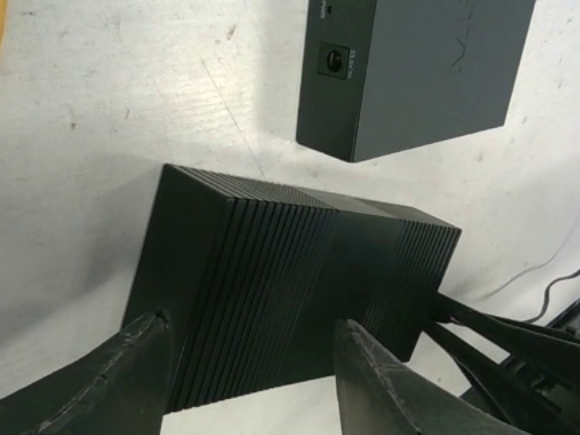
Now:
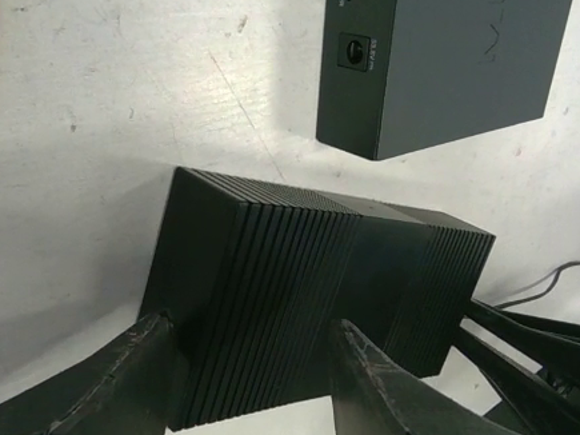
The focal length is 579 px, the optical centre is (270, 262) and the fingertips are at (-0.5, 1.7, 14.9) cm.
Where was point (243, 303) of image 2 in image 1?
[229, 292]
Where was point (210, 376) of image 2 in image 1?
[196, 365]
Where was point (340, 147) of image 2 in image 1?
[318, 149]
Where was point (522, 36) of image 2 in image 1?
[485, 51]
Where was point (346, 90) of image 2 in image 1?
[325, 96]
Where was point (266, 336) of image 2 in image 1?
[249, 323]
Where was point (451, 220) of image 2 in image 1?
[420, 215]
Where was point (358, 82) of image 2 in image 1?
[336, 88]
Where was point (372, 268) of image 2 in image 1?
[348, 261]
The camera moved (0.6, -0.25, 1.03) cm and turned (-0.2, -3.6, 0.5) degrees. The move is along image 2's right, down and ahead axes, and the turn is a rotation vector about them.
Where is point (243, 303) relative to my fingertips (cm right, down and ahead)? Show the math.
In image 1: (229, 292)
Lens distortion: small
With the camera's turn undone = (229, 292) rotated by (0.2, 3.6, -0.5) degrees = (266, 290)
Shift in x = 266 - 243 = 23 px
Pixels from centre = 266 - 270 = -4 px
Depth = (focal length * move right - pixels from centre * move ahead) / shift = (579 * 0.6 - (-4) * 1.03) / 23 = (347.4 - (-4.12)) / 23 = 351.52 / 23 = 15.3 cm
Right of the camera = (x - centre x) * depth / focal length = (243 - 270) * 15.3 / 579 = -0.7 cm
Down from the camera = (y - centre y) * depth / focal length = (303 - 262) * 15.3 / 579 = 1.1 cm
Offset = (right, down, depth) - fingertips = (-0.7, 1.1, 15.3) - (-0.5, 1.7, 14.9) = (-0.2, -0.6, 0.4) cm
Would closing now pinch that exact spot? maybe
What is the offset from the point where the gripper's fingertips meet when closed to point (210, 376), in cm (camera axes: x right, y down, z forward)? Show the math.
In image 1: (196, 365)
Lens distortion: small
With the camera's turn undone = (196, 365) rotated by (0.2, 3.6, -0.5) degrees = (234, 363)
Shift in x = 234 - 210 = 24 px
Pixels from centre = 234 - 270 = -36 px
Depth = (focal length * move right - pixels from centre * move ahead) / shift = (579 * 0.6 - (-36) * 1.03) / 24 = (347.4 - (-37.08)) / 24 = 384.48 / 24 = 16.0 cm
Right of the camera = (x - centre x) * depth / focal length = (210 - 270) * 16.0 / 579 = -1.7 cm
Down from the camera = (y - centre y) * depth / focal length = (376 - 262) * 16.0 / 579 = 3.2 cm
Offset = (right, down, depth) - fingertips = (-1.7, 3.2, 16.0) - (-0.5, 1.7, 14.9) = (-1.2, 1.5, 1.1) cm
Would closing now pinch that exact spot? maybe
